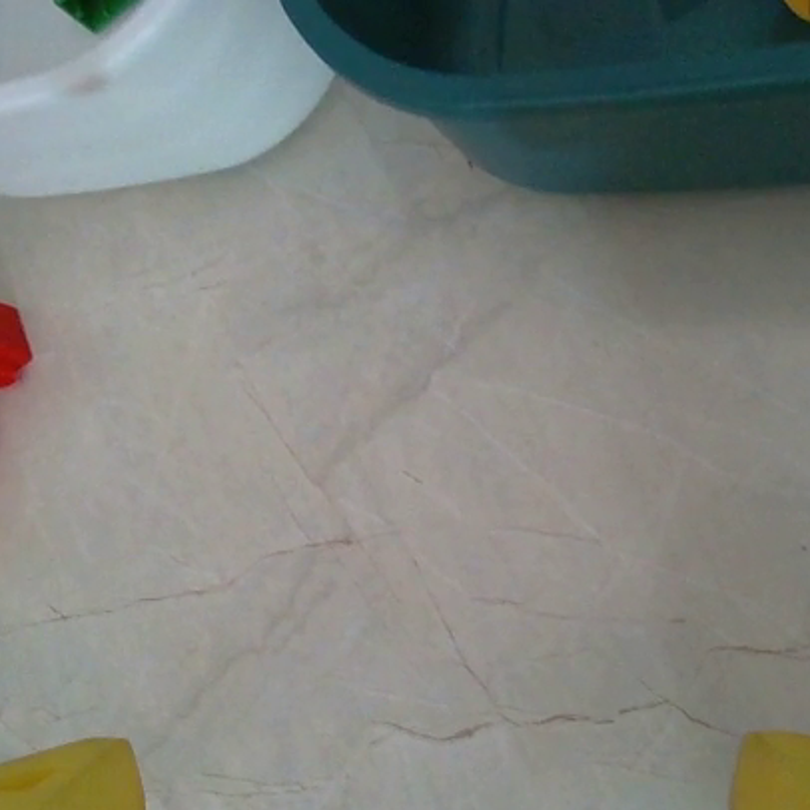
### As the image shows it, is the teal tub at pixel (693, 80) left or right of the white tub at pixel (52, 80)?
right

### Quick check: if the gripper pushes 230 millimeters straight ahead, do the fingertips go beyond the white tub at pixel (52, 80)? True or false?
true

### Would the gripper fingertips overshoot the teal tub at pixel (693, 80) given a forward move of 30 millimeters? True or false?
false

